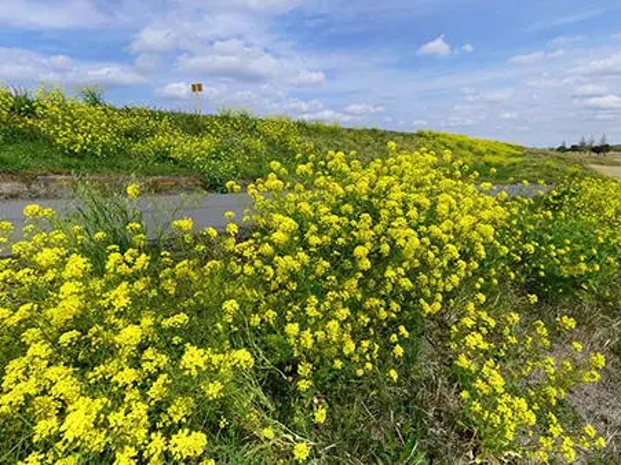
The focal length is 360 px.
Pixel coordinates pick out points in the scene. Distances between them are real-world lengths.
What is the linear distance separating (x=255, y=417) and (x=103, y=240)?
1945 millimetres

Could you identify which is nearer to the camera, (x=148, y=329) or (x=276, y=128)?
(x=148, y=329)

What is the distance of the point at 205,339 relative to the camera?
2.15 metres

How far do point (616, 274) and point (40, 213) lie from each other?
18.0 feet

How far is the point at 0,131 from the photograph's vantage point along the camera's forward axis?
635 cm

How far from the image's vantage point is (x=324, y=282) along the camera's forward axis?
2.48 m

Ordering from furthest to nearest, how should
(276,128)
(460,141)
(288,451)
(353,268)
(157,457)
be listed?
(460,141) > (276,128) > (353,268) > (288,451) > (157,457)

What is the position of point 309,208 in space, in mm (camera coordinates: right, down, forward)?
(-10, -196, 2895)

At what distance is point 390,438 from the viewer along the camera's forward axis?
2.07m

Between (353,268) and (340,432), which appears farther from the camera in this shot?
(353,268)

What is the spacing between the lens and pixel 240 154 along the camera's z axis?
7.64 m

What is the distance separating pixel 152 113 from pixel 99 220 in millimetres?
7357

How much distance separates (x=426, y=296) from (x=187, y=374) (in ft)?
5.71

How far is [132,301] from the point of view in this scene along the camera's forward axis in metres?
2.20

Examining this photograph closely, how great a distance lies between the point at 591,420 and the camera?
258 centimetres

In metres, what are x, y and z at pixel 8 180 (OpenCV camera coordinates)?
(-4.09, -0.70, 4.89)

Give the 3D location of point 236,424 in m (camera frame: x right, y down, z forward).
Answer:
(-0.38, 0.97, 1.82)

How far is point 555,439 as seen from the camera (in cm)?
232

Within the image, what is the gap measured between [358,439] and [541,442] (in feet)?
3.45

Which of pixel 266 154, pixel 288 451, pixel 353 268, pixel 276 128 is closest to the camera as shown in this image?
pixel 288 451

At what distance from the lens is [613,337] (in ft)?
10.7

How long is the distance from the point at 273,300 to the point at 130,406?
982mm

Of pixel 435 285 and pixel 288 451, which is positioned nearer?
pixel 288 451
